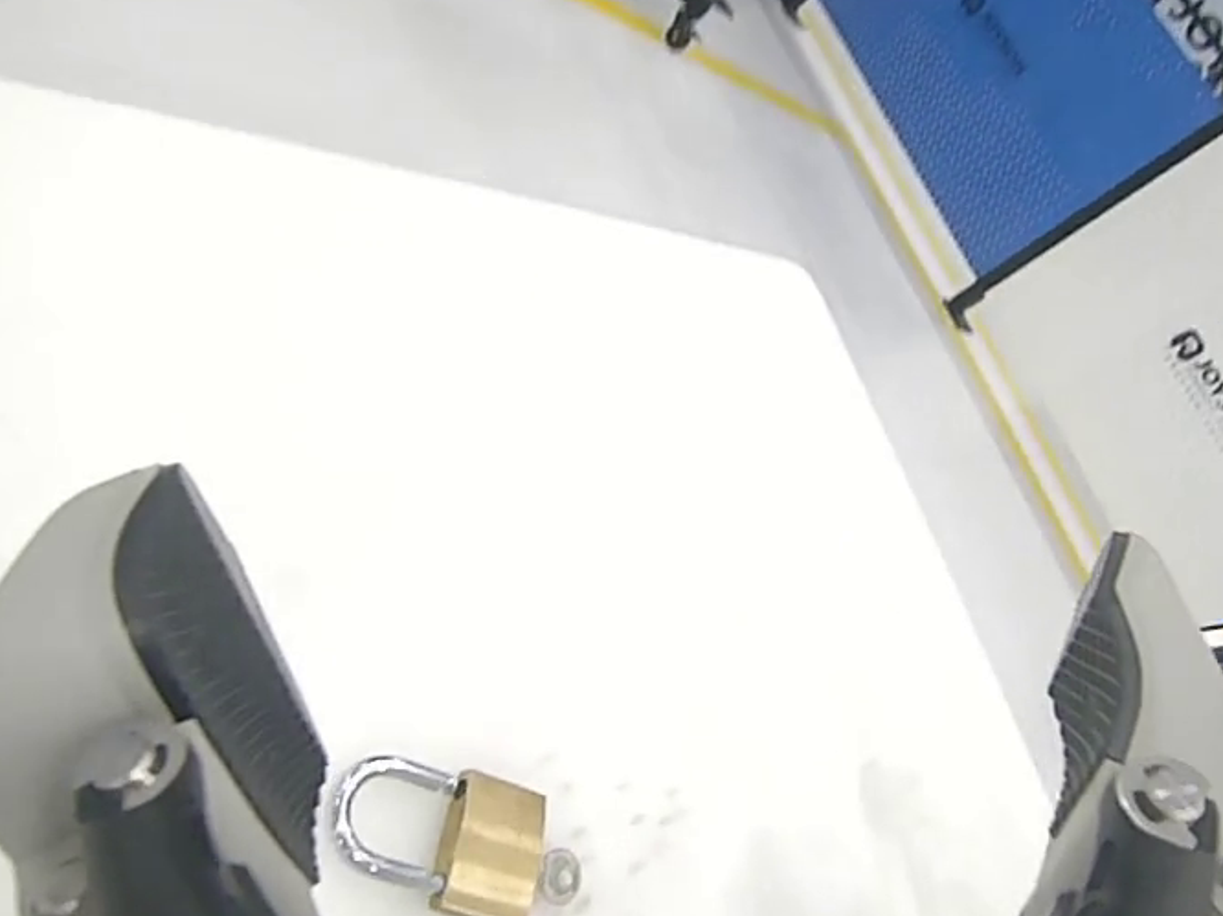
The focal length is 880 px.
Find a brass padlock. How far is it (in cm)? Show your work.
Location: (493, 861)
Endpoints: (433, 906), (481, 773)
Size in the image = √((481 − 433)² + (906 − 773)²) = 141 px
Real size ≈ 4.3 cm
Depth = focal length × real size ÷ size in the image = 880 × 4.3 ÷ 141 = 26.8 cm
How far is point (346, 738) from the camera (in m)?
0.28
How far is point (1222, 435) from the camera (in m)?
2.83
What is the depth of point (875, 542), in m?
0.59
